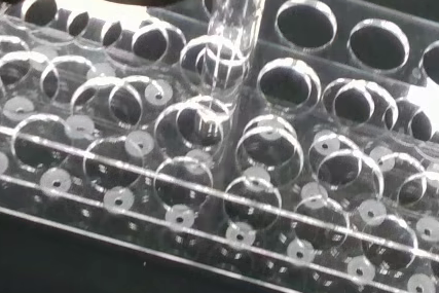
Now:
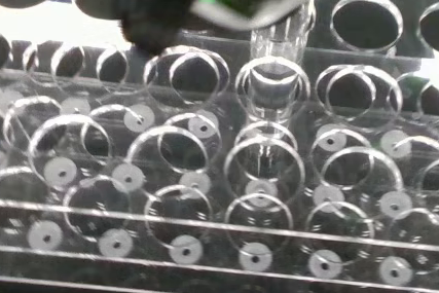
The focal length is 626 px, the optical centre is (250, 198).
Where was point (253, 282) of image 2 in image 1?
[173, 239]
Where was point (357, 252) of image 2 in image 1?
[270, 229]
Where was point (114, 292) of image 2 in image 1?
[46, 225]
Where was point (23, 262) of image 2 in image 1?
out of view
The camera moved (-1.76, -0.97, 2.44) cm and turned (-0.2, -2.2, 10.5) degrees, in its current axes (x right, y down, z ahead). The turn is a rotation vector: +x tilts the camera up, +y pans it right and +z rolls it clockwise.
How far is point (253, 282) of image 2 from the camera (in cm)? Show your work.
In image 1: (173, 239)
Lens distortion: small
Corrected for the turn = (173, 239) rotated by (0.2, 2.2, -10.5) degrees = (206, 248)
Disparity in x = 206 − 253 = -47 px
Pixels from centre = 206 − 250 = -44 px
Depth = (focal length × move right − pixels from centre × move ahead) ÷ disparity = (626 × (-1.76) − (-44) × 2.44) ÷ (-47) = (-1101.76 − (-107.36)) ÷ (-47) = -994.4 ÷ (-47) = 21.2 cm
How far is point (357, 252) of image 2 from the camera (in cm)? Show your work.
In image 1: (270, 229)
Lens distortion: small
Corrected for the turn = (270, 229) rotated by (0.2, 2.2, -10.5) degrees = (299, 221)
Disparity in x = 299 − 357 = -58 px
Pixels from centre = 299 − 250 = 49 px
Depth = (focal length × move right − pixels from centre × move ahead) ÷ disparity = (626 × (-1.76) − 49 × 2.44) ÷ (-58) = (-1101.76 − 119.56) ÷ (-58) = -1221.32 ÷ (-58) = 21.1 cm
